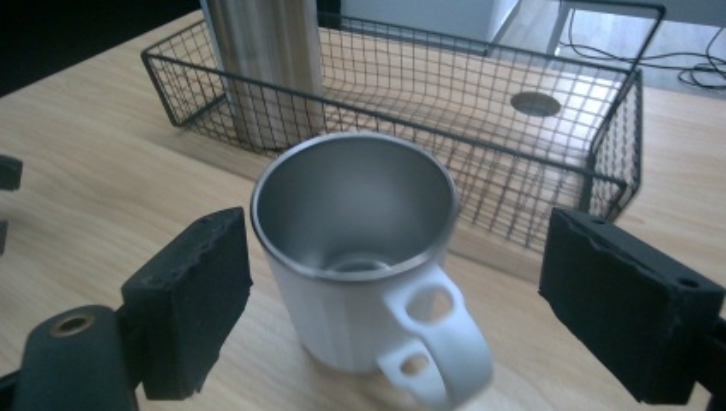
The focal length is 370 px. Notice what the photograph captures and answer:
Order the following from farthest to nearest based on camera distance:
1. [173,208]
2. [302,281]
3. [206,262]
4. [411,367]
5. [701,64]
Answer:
[701,64], [173,208], [411,367], [302,281], [206,262]

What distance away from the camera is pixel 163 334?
6.3cm

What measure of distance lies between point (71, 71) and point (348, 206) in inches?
18.88

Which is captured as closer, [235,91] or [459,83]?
[235,91]

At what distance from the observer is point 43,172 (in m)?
0.33

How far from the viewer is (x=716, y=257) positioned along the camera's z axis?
24.8 centimetres

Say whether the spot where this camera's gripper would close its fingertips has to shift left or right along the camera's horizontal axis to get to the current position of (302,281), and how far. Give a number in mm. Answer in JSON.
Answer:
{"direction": "left", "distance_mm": 31}

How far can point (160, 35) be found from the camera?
0.55 meters

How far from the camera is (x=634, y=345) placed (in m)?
0.07

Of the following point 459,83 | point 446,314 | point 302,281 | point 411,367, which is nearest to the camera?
point 302,281

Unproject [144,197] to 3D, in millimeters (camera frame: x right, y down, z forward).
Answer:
(-179, -7, 306)

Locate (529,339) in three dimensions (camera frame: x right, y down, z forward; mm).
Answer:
(97, 77, 214)

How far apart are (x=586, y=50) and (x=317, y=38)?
78.92 inches

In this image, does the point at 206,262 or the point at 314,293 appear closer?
the point at 206,262

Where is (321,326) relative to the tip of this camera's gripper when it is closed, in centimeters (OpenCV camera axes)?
(-2.7, 4.4, 5.1)

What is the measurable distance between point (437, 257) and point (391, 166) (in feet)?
0.22

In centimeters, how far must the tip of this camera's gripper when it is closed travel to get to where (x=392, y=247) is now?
12.2

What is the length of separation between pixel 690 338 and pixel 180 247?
9.1 cm

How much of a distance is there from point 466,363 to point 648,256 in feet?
0.23

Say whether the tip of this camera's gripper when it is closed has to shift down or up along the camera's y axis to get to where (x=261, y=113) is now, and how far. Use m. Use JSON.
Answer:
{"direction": "up", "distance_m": 0.086}

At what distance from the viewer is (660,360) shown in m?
0.06

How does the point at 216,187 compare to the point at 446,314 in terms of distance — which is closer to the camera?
the point at 446,314

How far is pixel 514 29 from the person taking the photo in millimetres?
2010

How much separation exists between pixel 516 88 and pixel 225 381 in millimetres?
392

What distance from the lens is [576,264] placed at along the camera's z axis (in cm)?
7.9

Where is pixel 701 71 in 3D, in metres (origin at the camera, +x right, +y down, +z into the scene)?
(1.515, -0.604, 1.648)

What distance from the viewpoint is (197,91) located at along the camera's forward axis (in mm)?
425
